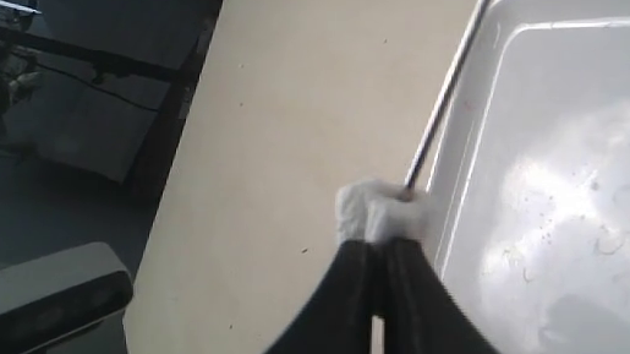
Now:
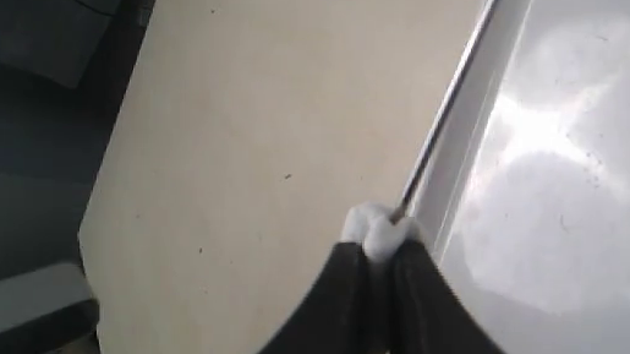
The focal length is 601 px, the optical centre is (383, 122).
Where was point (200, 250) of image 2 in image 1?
[229, 327]
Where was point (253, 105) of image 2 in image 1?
[275, 188]
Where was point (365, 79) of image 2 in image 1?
[367, 158]
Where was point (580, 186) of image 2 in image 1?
[537, 243]
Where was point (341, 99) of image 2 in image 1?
[348, 178]
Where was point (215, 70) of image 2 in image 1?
[244, 158]
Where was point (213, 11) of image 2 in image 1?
[242, 105]
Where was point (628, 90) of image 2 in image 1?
[568, 157]
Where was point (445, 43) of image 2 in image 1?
[430, 124]
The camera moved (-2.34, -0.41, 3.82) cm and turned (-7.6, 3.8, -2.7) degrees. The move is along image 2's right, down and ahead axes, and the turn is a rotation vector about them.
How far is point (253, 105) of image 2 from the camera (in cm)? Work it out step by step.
Match in image 1: (275, 188)
Lens distortion: small
With the camera's turn undone = (275, 188) rotated by (7.6, -3.8, 2.7) degrees = (233, 102)
Shift in x = 233 − 253 = -20 px
Pixels from centre = 233 − 383 = -150 px
Depth = (focal length × move right − pixels from centre × move ahead) ÷ shift = (601 × (-2.34) − (-150) × 3.82) ÷ (-20) = (-1406.34 − (-573)) ÷ (-20) = -833.34 ÷ (-20) = 41.7 cm
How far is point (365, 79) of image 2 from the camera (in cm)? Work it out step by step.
Match in image 1: (367, 158)
Lens distortion: small
With the camera's turn undone = (367, 158) rotated by (7.6, -3.8, 2.7) degrees = (327, 76)
Shift in x = 327 − 365 = -38 px
Pixels from centre = 327 − 383 = -56 px
Depth = (focal length × move right − pixels from centre × move ahead) ÷ shift = (601 × (-2.34) − (-56) × 3.82) ÷ (-38) = (-1406.34 − (-213.92)) ÷ (-38) = -1192.42 ÷ (-38) = 31.4 cm
